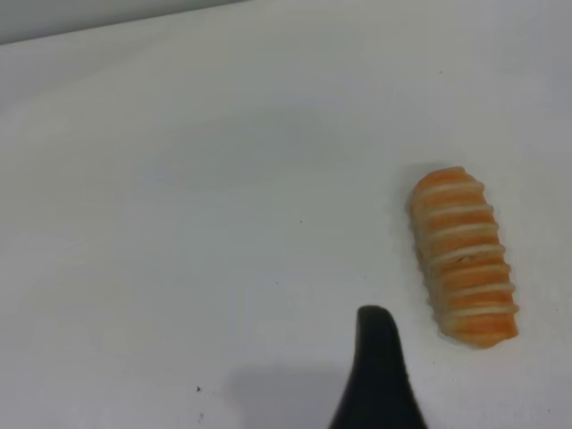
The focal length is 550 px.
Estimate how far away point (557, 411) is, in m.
0.427
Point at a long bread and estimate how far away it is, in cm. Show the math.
Pixel: (463, 256)
Endpoints: (437, 170), (488, 348)
Apparent span = sqrt((488 - 437)^2 + (348 - 170)^2) = 185 px
True span ≈ 14.7 cm
Distance = focal length * true span / apparent span = 550 * 14.7 / 185 = 43.7 cm
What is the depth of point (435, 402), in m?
0.432
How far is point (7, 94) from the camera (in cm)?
54.1
